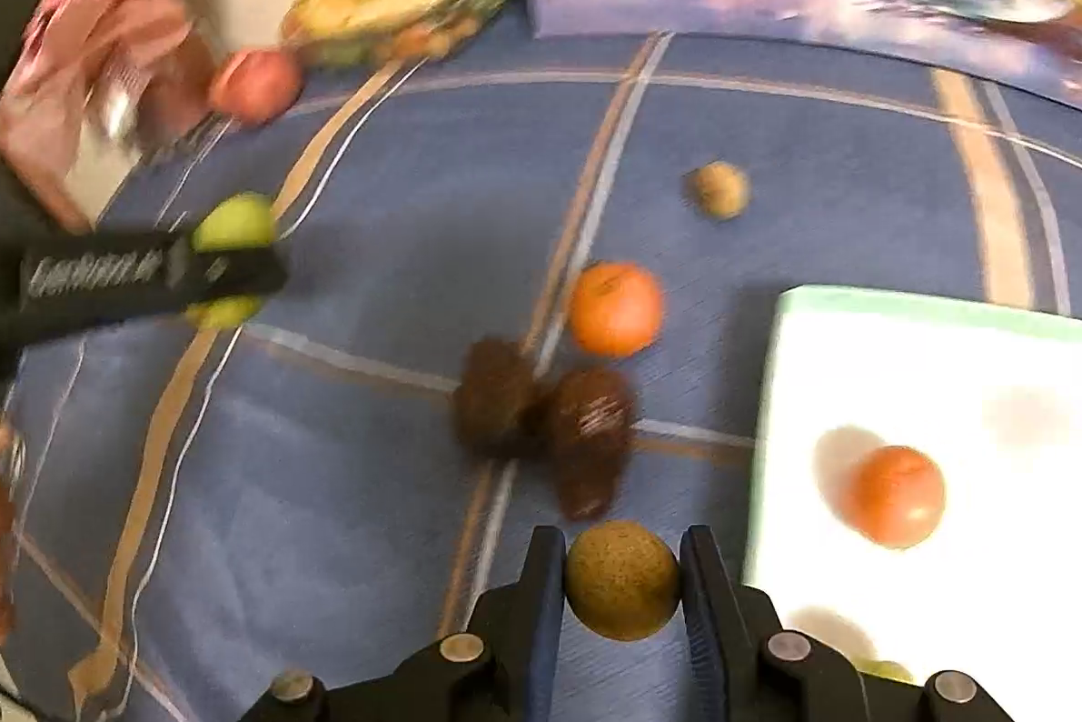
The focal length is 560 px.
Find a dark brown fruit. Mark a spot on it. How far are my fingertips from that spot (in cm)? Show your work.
Where the fingertips would meet: pixel (620, 552), depth ~ 12.9 cm
Dark brown fruit: pixel (590, 408), depth ~ 18.8 cm
Ahead = object depth - fingertip depth = 18.8 - 12.9 = 5.9 cm
Right of the fingertips ~ -1.0 cm
Down from the fingertips ~ -3.3 cm
Distance = sqrt(ahead**2 + right**2 + down**2) = sqrt(5.9**2 + (-1.0)**2 + (-3.3)**2) = 6.8 cm
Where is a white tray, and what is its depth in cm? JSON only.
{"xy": [1055, 428], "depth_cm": 17.9}
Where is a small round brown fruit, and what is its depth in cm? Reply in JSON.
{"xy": [620, 572], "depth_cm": 10.8}
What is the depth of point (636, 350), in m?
0.215
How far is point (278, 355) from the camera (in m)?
0.257
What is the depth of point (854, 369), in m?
0.205
